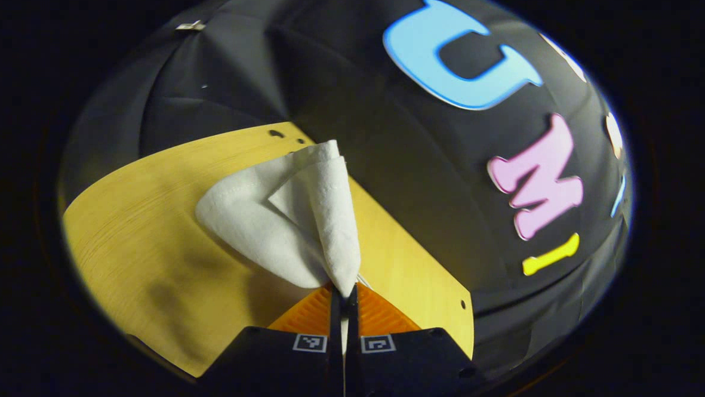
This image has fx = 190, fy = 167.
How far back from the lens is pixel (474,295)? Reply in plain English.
The depth at pixel (474,295) is 25.4 inches.
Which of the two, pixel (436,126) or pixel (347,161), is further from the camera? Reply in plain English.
Of pixel (436,126) and pixel (347,161), the camera is farther from pixel (347,161).
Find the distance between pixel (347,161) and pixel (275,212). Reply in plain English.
The actual distance between pixel (347,161) and pixel (275,212) is close to 15.2 inches.
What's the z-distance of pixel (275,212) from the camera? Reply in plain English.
In camera coordinates, pixel (275,212) has a depth of 5.5 inches.
